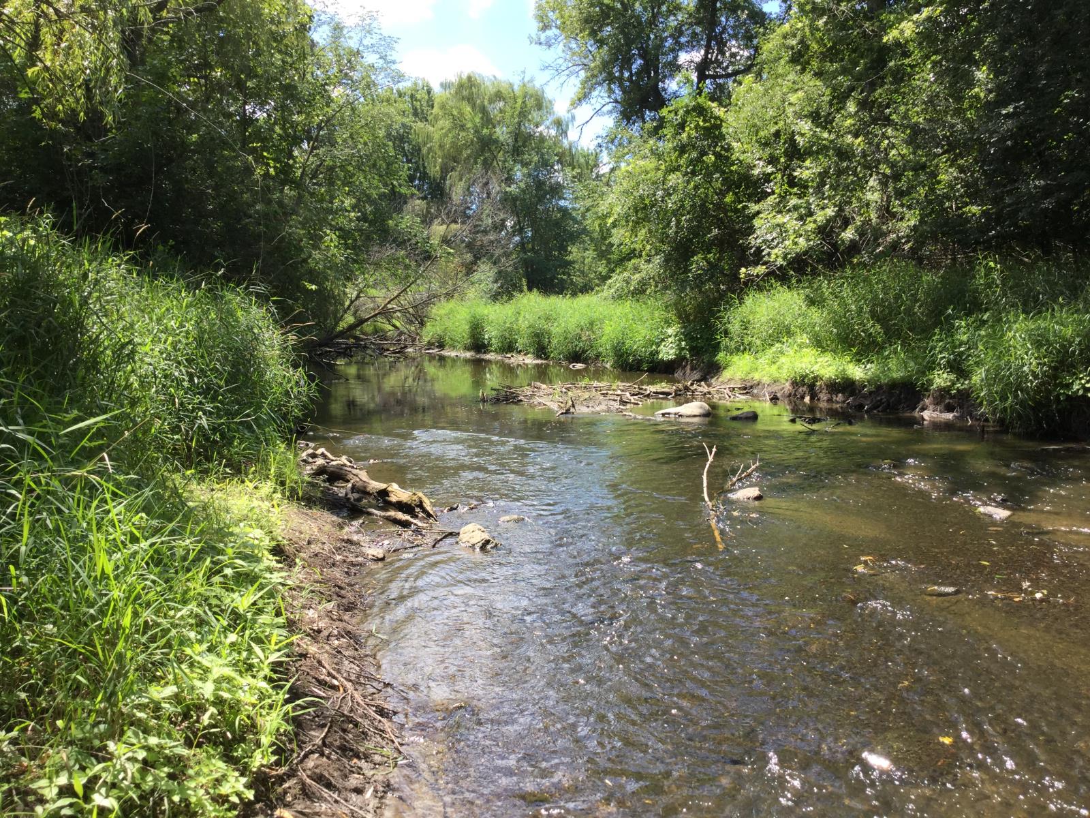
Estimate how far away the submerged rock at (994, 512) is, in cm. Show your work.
Edges: (977, 507), (1010, 516)
Actual size ≈ 33.5 cm
Apparent size = √((1010 - 977)² + (516 - 507)²) = 34 px
Focal length ≈ 630 px
Depth = focal length × actual size / apparent size = 630 × 33.5 / 34 = 620.7 cm
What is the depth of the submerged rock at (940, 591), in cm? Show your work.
Edges: (925, 591), (959, 591)
Actual size ≈ 24.3 cm
Apparent size = 959 - 925 = 34 px
Depth = focal length × actual size / apparent size = 630 × 24.3 / 34 = 450.3 cm
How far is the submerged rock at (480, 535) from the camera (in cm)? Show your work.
Edges: (458, 531), (499, 544)
Actual size ≈ 38.5 cm
Apparent size = √((499 - 458)² + (544 - 531)²) = 43 px
Depth = focal length × actual size / apparent size = 630 × 38.5 / 43 = 564.1 cm
